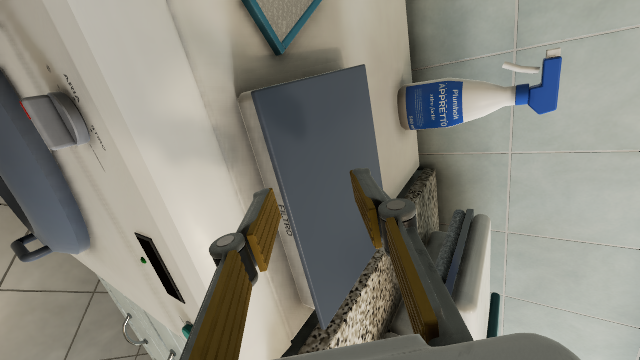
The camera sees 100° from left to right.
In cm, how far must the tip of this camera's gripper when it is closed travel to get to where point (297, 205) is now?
6.2

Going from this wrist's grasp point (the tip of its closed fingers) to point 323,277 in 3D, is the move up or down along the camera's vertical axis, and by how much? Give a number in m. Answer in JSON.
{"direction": "down", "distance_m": 0.081}

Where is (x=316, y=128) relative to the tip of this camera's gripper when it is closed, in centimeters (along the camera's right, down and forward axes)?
(0.0, -6.4, 7.7)

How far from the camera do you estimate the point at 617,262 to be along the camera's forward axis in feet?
1.847

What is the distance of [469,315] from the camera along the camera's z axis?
349 mm

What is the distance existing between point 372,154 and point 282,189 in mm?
170

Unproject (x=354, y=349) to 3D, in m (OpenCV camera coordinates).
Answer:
(0.007, 0.034, 0.055)

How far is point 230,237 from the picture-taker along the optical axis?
13.0 centimetres

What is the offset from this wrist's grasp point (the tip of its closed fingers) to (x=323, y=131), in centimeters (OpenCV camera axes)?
(0.7, -6.3, 8.6)

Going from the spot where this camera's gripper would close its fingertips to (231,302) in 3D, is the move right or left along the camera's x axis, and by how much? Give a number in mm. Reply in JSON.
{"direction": "left", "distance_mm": 30}

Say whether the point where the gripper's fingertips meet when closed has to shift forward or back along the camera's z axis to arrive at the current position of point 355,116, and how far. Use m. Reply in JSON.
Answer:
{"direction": "forward", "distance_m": 0.136}

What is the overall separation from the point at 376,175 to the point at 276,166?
188 mm

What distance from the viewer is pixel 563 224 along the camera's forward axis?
588 millimetres

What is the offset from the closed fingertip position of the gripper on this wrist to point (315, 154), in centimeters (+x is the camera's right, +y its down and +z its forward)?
(-0.1, -4.0, 7.7)

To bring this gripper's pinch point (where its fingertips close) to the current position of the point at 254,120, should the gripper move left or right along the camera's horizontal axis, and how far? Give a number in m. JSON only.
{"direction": "left", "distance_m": 0.051}

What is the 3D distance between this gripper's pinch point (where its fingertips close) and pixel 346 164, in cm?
13.3

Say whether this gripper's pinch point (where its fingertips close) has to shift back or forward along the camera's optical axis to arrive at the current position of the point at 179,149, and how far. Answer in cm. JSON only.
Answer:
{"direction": "forward", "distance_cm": 2.2}

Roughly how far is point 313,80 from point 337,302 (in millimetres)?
230

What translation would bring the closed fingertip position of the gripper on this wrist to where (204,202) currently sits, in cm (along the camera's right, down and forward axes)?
(-8.7, 0.1, 3.9)

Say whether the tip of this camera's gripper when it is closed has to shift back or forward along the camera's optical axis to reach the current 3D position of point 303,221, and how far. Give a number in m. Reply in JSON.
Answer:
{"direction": "forward", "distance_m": 0.067}
